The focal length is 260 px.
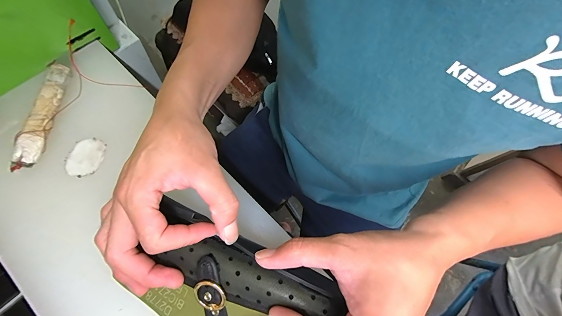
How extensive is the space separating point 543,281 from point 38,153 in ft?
2.470

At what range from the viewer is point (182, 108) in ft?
0.776

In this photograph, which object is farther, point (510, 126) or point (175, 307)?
point (175, 307)

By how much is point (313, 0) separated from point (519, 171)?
10.69 inches

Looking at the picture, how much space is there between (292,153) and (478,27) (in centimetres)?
25.5

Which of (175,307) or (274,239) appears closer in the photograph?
(175,307)

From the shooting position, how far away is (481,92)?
0.626ft

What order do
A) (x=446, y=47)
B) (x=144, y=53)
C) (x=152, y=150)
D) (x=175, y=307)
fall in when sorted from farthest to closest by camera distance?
(x=144, y=53) > (x=175, y=307) > (x=152, y=150) > (x=446, y=47)

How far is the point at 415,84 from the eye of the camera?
0.213 m

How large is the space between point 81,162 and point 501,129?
0.429 m

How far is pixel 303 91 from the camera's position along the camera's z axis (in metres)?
0.289

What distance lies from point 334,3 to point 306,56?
0.173 feet

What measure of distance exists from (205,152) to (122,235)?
0.097 metres

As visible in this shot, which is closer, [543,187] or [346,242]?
[346,242]

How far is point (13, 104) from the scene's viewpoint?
34.0cm

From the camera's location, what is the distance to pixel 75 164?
31.6 cm

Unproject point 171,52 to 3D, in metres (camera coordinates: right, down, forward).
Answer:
(-0.296, -0.287, 0.717)

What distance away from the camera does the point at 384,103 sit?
0.783 ft

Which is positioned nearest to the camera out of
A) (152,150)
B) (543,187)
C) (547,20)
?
(547,20)

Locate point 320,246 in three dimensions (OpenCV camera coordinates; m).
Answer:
(0.031, 0.069, 0.206)

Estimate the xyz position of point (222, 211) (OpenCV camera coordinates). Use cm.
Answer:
(-4.9, 4.4, 21.9)

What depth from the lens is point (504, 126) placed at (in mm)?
207

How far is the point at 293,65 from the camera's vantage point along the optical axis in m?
0.282
